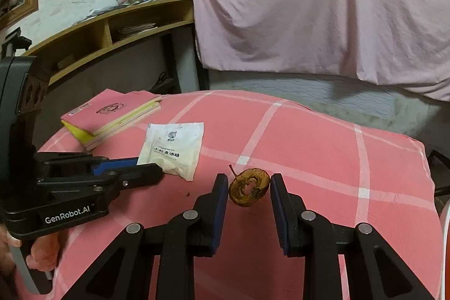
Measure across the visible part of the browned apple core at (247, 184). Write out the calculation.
Real size ~ 2.7 cm
Endpoints: (245, 207), (250, 168)
Apparent size = sqrt((250 - 245)**2 + (207 - 168)**2) = 39 px
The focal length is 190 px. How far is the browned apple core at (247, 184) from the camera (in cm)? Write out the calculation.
Distance from the camera = focal length * real size / apparent size = 190 * 2.7 / 39 = 13.2 cm
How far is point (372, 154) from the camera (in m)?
0.154
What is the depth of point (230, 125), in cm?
20.6
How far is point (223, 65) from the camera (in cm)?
99.1
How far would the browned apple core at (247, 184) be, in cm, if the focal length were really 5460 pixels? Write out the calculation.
Distance from the camera = focal length * real size / apparent size = 5460 * 2.7 / 39 = 378.0 cm
